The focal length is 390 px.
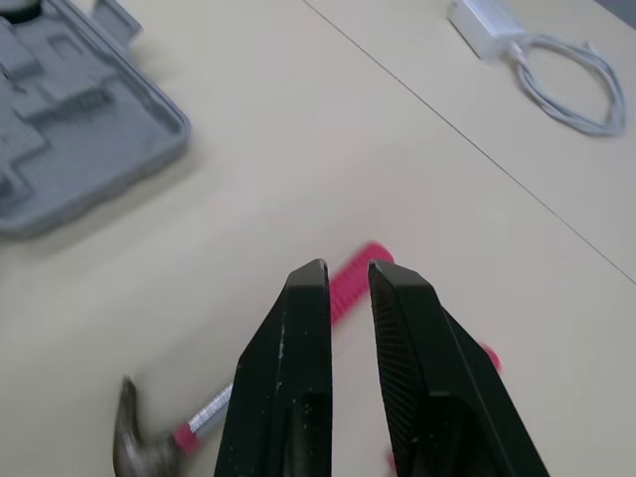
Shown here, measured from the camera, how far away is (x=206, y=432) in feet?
0.574

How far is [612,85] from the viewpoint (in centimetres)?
41.3

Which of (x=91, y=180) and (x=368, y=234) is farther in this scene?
(x=368, y=234)

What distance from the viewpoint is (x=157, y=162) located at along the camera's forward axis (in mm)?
225

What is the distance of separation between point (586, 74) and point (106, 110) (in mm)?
462

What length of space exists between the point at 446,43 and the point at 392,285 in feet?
1.205

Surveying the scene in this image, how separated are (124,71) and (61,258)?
0.126 m

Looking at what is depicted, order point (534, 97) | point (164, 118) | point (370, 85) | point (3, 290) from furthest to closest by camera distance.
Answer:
point (534, 97) → point (370, 85) → point (164, 118) → point (3, 290)

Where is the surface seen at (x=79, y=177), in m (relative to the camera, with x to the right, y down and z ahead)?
(-0.130, -0.033, 0.207)

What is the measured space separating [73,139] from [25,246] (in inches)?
2.59

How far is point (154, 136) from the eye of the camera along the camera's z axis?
23.1cm

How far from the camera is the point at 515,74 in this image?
0.375 metres

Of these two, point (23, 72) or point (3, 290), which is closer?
point (3, 290)

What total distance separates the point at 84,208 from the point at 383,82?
24.0 centimetres

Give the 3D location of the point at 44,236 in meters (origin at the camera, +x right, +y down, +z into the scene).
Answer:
(-0.142, -0.001, 0.197)

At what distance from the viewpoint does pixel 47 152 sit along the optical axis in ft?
0.689

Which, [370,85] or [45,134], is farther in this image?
[370,85]

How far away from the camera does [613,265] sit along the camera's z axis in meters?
0.303

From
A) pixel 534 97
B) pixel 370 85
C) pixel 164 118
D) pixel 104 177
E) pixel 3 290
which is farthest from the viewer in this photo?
pixel 534 97

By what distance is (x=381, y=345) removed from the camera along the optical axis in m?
0.084

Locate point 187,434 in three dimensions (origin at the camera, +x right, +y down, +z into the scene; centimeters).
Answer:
(-5.9, 8.7, 17.0)

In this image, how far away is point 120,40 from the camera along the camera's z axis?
24.8cm

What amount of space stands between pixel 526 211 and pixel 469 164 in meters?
0.057
